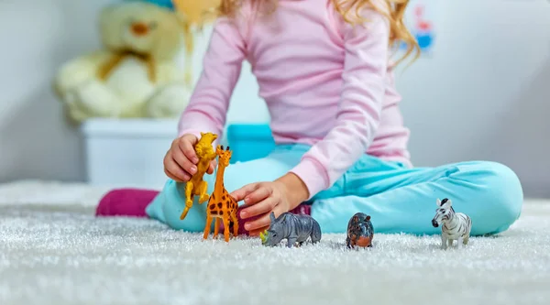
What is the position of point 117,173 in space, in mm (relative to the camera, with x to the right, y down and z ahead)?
(-505, 68, 1981)

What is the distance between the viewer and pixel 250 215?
2.50ft

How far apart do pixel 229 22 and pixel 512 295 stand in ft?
2.53

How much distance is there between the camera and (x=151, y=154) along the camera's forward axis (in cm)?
194

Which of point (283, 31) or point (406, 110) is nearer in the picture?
point (283, 31)

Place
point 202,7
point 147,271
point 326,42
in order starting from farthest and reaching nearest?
1. point 202,7
2. point 326,42
3. point 147,271

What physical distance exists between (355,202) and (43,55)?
167 cm

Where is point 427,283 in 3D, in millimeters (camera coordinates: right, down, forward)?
(124, 106, 499)

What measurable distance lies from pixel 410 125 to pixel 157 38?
902 mm

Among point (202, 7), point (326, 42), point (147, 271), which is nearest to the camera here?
point (147, 271)

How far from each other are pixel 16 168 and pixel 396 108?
1645 millimetres

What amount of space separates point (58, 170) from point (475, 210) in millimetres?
1778

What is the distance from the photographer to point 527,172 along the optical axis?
204 cm

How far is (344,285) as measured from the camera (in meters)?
0.49

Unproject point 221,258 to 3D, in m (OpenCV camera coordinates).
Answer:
(-0.05, 0.11, 0.61)

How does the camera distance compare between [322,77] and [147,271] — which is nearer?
[147,271]

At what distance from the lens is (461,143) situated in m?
2.08

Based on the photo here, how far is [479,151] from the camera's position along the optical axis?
81.6 inches

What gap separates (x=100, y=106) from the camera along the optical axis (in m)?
1.99

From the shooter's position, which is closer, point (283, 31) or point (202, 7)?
point (283, 31)

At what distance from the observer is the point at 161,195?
1043 mm

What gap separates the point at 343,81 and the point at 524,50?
1.27 meters

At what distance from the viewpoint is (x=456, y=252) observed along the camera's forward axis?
684mm
